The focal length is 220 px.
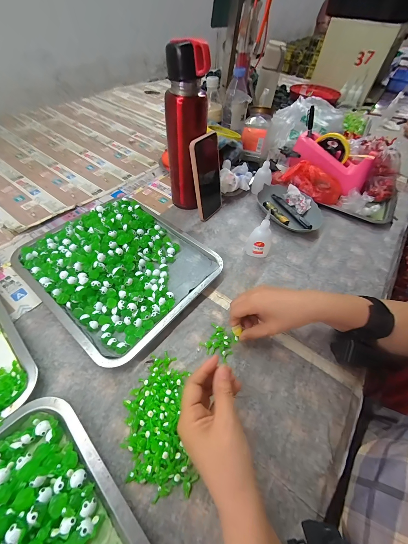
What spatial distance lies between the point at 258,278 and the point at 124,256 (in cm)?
24.7

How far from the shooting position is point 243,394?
295mm

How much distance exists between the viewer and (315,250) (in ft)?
1.494

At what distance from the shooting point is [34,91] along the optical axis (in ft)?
5.147

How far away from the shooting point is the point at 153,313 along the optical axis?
1.128ft

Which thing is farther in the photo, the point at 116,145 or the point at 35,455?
the point at 116,145

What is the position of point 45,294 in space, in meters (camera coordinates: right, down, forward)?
(-0.252, 0.037, 0.351)

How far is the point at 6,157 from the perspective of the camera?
23.91 inches

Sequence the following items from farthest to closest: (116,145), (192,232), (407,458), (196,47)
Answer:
(116,145), (192,232), (196,47), (407,458)

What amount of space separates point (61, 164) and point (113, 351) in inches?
22.18

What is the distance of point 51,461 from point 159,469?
0.385 ft

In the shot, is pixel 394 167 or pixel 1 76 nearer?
pixel 394 167

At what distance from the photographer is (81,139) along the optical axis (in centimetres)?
69.9

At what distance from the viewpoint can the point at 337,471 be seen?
0.256m

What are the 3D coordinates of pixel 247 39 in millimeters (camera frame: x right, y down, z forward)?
(107, -577, 551)

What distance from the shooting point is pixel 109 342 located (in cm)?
31.4

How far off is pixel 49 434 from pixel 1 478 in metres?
0.049

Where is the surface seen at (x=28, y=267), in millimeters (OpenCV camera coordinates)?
(-298, -8, 376)

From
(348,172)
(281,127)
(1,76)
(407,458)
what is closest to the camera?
(407,458)

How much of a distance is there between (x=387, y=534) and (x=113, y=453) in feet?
0.853

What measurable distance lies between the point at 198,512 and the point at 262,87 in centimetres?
110.9

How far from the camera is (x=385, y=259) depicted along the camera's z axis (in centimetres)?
45.0

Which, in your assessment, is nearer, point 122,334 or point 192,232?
point 122,334
